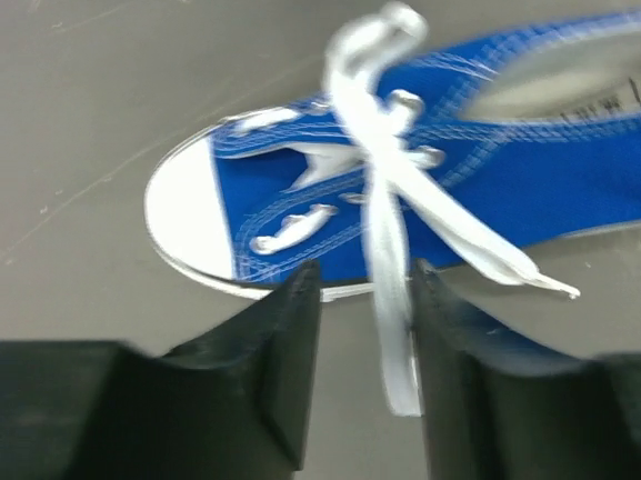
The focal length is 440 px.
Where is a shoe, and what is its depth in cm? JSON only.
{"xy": [522, 136], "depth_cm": 14.6}
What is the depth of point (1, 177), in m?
0.33
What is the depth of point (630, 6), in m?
0.17
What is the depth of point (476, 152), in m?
0.15
